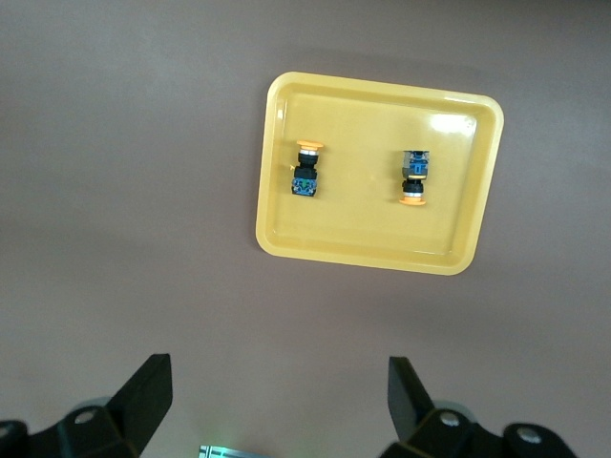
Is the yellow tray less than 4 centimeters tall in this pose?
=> yes
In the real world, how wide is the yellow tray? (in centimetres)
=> ~32.8 centimeters
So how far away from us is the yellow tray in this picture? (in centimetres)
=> ~57.5 centimeters
